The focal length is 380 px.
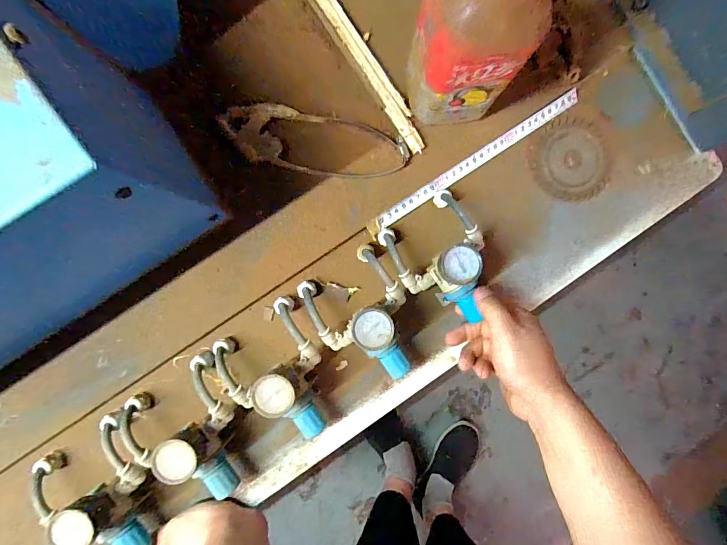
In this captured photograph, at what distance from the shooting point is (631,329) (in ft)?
3.22

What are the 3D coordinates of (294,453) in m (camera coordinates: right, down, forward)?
(-0.078, 0.209, 0.455)

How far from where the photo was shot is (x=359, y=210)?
1.462 ft

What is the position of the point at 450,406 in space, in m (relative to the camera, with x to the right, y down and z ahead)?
(0.233, 0.353, 1.007)

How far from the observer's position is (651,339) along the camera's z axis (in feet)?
3.21

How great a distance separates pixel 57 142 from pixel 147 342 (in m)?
0.27

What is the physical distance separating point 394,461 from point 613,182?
0.76 m

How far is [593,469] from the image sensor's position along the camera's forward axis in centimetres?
29.5

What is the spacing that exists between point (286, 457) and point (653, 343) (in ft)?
3.33

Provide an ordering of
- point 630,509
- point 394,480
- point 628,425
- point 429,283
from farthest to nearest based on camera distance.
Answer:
point 628,425 → point 394,480 → point 429,283 → point 630,509

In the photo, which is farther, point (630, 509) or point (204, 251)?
point (204, 251)

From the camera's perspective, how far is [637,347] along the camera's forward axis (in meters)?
0.97

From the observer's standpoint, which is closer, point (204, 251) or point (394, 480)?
point (204, 251)

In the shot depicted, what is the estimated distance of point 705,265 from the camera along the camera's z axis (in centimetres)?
94.6

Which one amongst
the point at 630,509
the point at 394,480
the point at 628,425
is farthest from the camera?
the point at 628,425

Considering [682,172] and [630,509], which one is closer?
[630,509]

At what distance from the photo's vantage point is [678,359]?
0.98 m

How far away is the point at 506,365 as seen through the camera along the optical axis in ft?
1.15

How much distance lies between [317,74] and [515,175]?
25.8 cm

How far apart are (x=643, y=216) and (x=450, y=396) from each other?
703 mm

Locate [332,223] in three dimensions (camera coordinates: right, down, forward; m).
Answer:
(-0.034, -0.056, 0.446)

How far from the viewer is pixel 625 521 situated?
27.7cm

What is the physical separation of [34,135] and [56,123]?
0.01m
